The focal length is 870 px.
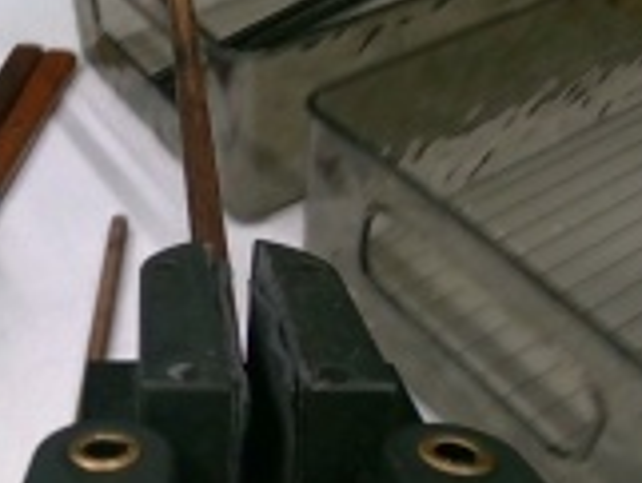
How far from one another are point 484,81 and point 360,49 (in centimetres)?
4.7

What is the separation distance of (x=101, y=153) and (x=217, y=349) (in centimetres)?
29.9

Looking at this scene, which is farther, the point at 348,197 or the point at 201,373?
the point at 348,197

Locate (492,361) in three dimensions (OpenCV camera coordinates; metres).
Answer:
(0.043, 0.031, 0.241)

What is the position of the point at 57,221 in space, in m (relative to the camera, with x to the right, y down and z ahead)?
(-0.103, -0.008, 0.330)

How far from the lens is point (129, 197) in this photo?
343mm

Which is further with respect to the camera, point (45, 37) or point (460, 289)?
point (45, 37)

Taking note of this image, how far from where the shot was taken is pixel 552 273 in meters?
0.325

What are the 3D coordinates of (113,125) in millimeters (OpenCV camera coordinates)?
(-92, -51, 375)

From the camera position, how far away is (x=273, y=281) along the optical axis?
0.094 metres

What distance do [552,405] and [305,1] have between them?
0.898ft

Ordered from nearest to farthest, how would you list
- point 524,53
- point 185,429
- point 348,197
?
point 185,429, point 348,197, point 524,53

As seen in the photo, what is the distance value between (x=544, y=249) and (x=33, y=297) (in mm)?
185

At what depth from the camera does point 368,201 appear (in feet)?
0.838

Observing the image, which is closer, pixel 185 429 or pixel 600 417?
pixel 185 429

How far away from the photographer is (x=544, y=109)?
35.8cm

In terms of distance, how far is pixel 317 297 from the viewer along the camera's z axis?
0.090 m

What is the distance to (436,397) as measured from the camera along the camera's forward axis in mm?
271

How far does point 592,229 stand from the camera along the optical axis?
34.3cm

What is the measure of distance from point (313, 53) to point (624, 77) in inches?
5.89

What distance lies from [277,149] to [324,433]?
9.71 inches

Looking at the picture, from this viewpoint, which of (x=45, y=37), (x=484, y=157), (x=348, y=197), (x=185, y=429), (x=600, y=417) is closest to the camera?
(x=185, y=429)

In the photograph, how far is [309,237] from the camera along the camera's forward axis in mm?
295
